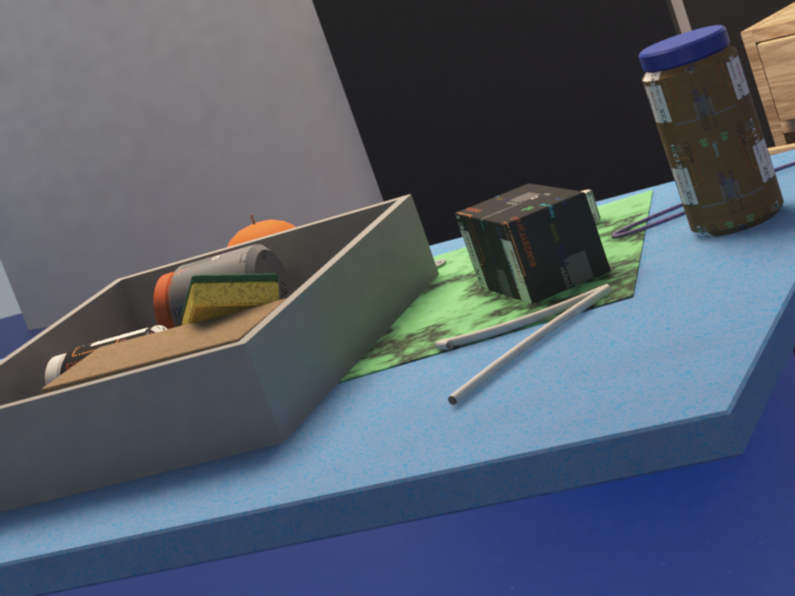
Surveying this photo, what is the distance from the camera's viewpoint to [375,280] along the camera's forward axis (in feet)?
5.204

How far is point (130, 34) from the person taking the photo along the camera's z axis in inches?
233.52

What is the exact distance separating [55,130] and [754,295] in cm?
521.4

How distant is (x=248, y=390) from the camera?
1355 mm

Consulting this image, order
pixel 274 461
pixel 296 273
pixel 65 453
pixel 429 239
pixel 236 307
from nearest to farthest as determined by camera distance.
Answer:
pixel 274 461
pixel 65 453
pixel 236 307
pixel 296 273
pixel 429 239

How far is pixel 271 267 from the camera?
5.526ft

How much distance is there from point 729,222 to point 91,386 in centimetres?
49.3

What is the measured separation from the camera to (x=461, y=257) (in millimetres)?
1759

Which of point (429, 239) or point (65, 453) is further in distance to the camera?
point (429, 239)

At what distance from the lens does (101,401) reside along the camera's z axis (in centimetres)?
139.2

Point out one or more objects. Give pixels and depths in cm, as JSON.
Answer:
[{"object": "jar", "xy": [710, 132], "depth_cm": 147.9}]

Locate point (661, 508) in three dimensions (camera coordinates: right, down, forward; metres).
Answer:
(0.410, 0.328, 3.073)

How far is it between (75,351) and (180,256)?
4.587m

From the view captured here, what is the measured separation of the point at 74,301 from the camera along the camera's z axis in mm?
6610

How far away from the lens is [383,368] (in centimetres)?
146.6

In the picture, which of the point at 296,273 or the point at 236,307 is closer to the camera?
the point at 236,307

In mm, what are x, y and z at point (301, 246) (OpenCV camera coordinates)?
(-84, -46, 1743)

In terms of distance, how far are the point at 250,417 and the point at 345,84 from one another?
3.687 m
